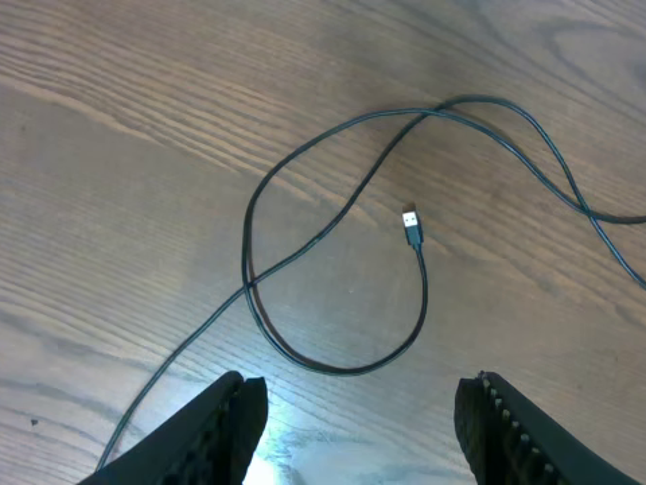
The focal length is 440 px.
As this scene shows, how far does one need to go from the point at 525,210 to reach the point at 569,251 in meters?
0.058

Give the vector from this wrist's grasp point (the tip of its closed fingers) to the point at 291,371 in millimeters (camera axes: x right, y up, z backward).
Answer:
(-35, -81, -301)

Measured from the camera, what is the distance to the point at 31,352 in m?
0.404

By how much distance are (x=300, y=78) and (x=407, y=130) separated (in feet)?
0.374

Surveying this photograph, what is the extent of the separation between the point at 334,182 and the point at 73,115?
0.824 ft

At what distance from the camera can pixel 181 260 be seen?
0.409 metres

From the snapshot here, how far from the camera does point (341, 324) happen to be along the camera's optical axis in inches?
15.71

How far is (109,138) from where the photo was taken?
0.424 meters

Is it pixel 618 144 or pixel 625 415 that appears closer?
pixel 625 415

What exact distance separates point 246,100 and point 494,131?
0.792 feet

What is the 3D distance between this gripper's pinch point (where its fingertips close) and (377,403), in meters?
0.318

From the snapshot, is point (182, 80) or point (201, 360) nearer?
point (201, 360)

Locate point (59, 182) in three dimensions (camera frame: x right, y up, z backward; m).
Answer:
(-0.239, 0.055, -0.420)

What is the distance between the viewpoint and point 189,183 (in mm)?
417

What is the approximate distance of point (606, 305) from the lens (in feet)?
1.290

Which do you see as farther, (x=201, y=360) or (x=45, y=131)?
(x=45, y=131)

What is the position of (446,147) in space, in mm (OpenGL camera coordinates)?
(119, 92, -414)

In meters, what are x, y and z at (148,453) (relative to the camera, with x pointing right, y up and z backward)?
(-0.024, -0.030, -0.064)

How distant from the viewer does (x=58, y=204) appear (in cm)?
41.8

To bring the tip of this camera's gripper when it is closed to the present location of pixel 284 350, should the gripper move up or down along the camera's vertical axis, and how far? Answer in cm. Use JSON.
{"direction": "down", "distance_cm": 6.2}

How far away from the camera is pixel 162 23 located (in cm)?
43.5

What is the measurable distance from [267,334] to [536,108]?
0.339 metres

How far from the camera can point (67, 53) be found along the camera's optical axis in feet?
1.423

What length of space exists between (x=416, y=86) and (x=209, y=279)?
269 millimetres

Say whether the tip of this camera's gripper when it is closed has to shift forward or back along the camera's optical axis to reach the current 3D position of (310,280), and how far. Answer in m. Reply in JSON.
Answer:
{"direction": "forward", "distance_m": 0.309}
